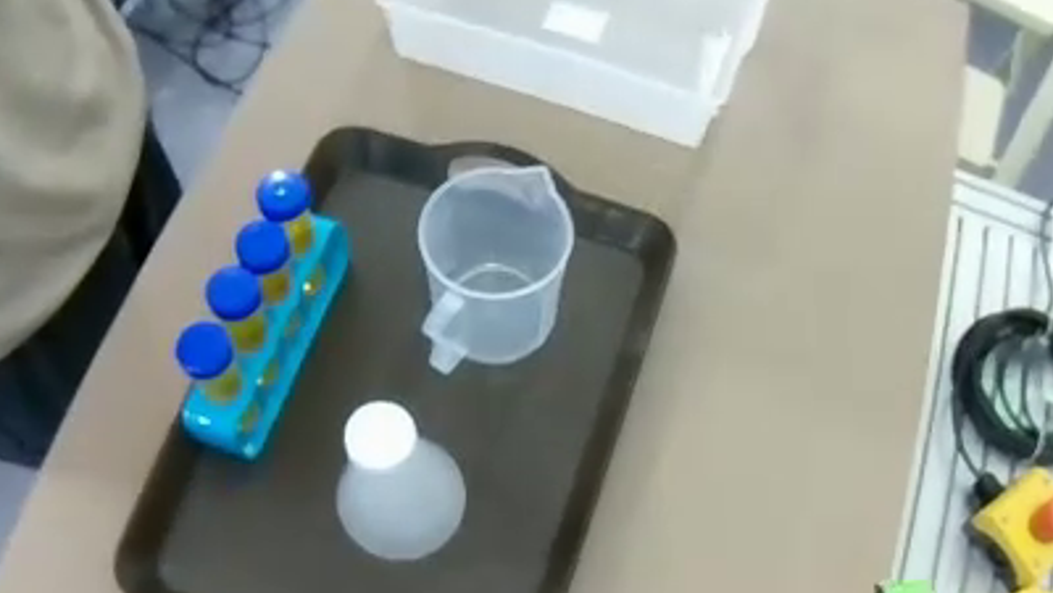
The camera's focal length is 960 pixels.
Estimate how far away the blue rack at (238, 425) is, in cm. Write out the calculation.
Real span ≈ 17.4 cm
Edge pixels: (212, 447), (325, 220)
Apparent span = √((325 − 212)² + (447 − 220)²) = 254 px
Distance = focal length × real span ÷ apparent span = 960 × 17.4 ÷ 254 = 65.8 cm
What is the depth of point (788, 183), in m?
0.752
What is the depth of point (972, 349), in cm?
82.3
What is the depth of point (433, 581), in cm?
61.5
